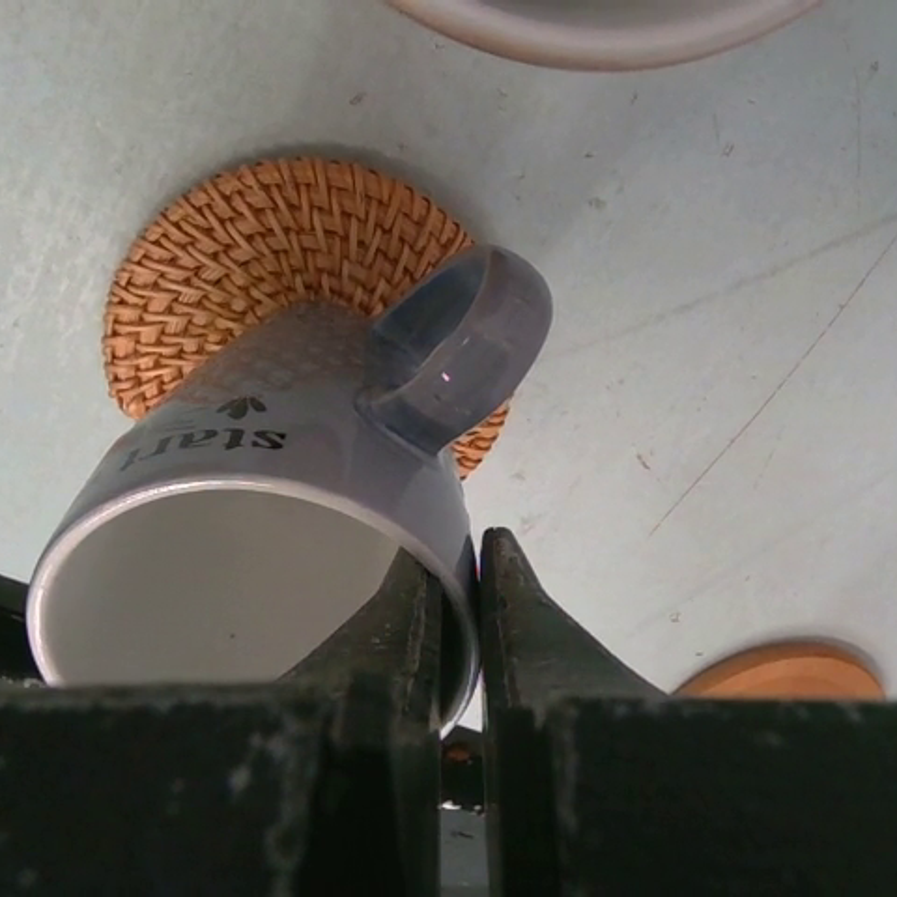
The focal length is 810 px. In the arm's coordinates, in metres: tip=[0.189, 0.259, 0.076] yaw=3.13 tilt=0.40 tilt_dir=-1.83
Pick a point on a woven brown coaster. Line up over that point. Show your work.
Woven brown coaster: pixel (303, 228)
Where the gripper would land: (436, 390)
Gap right in the picture ≈ -0.029 m
Gap up in the picture ≈ 0.045 m
Picture right, in the arm's axes = (cos(yaw), sin(yaw)) = (cos(3.13), sin(3.13)) = (-1.000, 0.012)
Picture up, in the arm's axes = (-sin(yaw), cos(yaw)) = (-0.012, -1.000)
Move = gap right × picture right + gap up × picture up = -0.029 × (-1.000, 0.012) + 0.045 × (-0.012, -1.000) = (0.028, -0.045) m
Target = tip + move = (0.189, 0.259) + (0.028, -0.045) = (0.217, 0.214) m
Length of the move = √(0.028² + (-0.045)²) = 0.053 m
Lined up before moving (within 0.02 m)? 0.053 ≥ 0.02, so no
